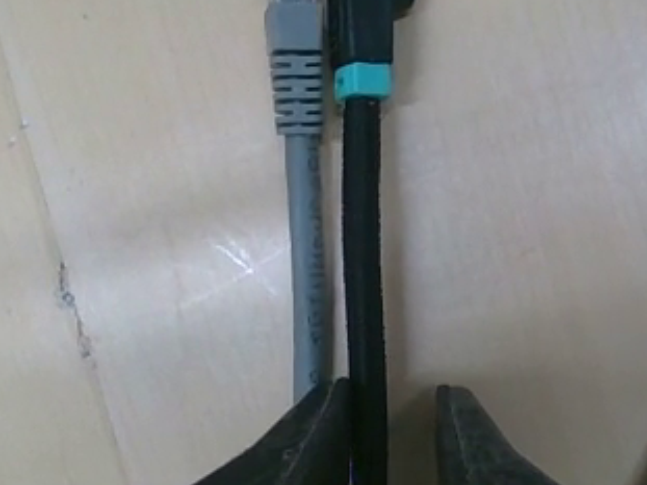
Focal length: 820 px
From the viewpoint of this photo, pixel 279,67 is 145 mm away.
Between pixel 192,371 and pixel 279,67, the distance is 61 mm.
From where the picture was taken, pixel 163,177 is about 163 mm away.
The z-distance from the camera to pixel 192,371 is 162 mm.
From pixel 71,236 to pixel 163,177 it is 23 mm.
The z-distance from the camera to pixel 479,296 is 147 mm.
